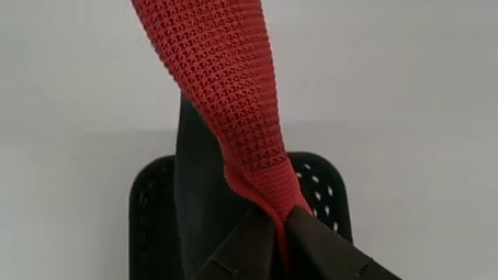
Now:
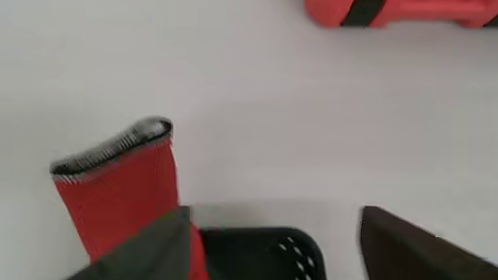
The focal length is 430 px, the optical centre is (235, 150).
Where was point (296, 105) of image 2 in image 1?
[317, 18]
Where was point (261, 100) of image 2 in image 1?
[277, 12]
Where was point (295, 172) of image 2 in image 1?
[315, 94]
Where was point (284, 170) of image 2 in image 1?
[303, 92]
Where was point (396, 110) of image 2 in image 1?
[431, 23]
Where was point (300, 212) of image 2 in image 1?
[320, 138]
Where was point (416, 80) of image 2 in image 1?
out of view
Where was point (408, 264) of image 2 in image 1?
on the gripper
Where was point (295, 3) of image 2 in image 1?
out of view
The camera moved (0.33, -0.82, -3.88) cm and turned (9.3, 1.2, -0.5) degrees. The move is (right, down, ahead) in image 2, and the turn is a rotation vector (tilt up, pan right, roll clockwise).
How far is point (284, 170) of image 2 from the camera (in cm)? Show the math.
Match in image 1: (303, 92)
Lens distortion: small
Without the rotation = (303, 92) rotated by (-9.3, -1.2, 0.5) degrees = (293, 163)
Shift in x = 293 - 284 = 9 px, too small to triangulate
Estimated depth ~ 39.3 cm
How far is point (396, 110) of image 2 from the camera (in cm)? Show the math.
Match in image 1: (431, 23)
Lens distortion: small
Without the rotation = (431, 23) rotated by (-9.3, -1.2, 0.5) degrees = (415, 98)
Shift in x = 415 - 396 = 19 px
Pixels from centre = 415 - 235 = 180 px
Depth = (focal length * move right - pixels from centre * move ahead) / shift = (430 * 0.33 - 180 * (-3.88)) / 19 = (141.9 - (-698.4)) / 19 = 840.3 / 19 = 44.2 cm
